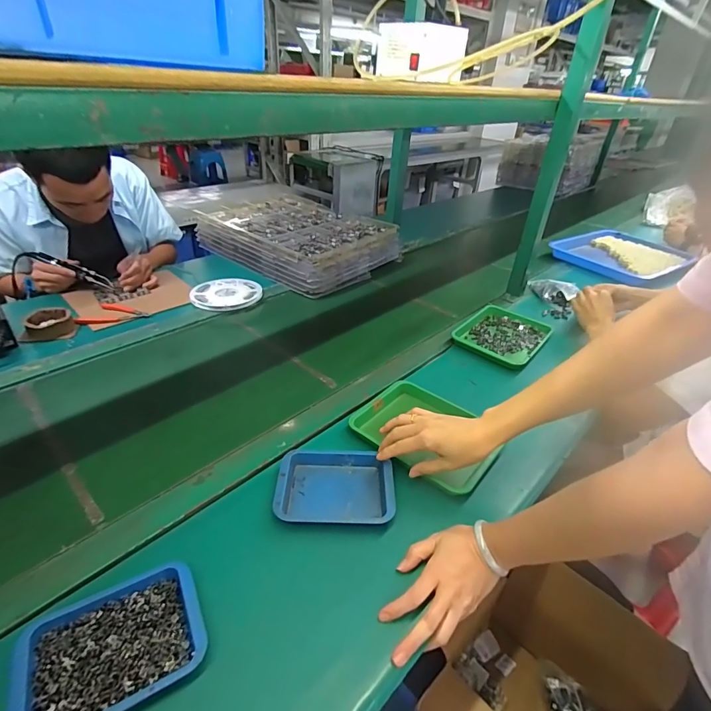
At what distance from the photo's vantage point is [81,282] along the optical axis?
3.429ft

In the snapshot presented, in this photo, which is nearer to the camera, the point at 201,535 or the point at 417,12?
the point at 201,535

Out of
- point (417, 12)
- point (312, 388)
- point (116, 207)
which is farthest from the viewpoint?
point (116, 207)

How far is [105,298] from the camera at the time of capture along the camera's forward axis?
1.007 metres

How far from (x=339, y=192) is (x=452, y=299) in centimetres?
165.1

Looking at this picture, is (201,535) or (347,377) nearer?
(201,535)

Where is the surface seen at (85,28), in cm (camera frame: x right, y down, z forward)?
(-21.7, -26.3, 32.8)

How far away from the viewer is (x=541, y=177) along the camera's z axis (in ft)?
3.152

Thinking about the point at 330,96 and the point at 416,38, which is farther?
the point at 416,38

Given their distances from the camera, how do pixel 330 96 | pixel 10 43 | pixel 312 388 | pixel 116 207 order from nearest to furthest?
pixel 10 43 → pixel 330 96 → pixel 312 388 → pixel 116 207

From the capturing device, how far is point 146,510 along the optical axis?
53.1cm

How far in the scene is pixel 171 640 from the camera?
40.5 cm

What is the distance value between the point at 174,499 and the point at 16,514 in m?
0.203

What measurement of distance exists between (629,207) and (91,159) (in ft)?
7.149

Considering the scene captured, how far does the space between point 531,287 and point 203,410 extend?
0.937 m

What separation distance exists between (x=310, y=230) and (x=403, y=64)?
48.3 cm

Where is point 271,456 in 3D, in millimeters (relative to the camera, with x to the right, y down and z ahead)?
(-126, 152, 610)

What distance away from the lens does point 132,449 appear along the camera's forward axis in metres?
0.621

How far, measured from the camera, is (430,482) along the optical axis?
0.578m

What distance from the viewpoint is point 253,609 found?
43.8 centimetres

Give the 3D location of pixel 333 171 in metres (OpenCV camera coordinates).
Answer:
(-0.134, -1.113, 2.458)

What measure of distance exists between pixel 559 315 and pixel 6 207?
4.647 ft

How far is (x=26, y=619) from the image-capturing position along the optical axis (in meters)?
0.418
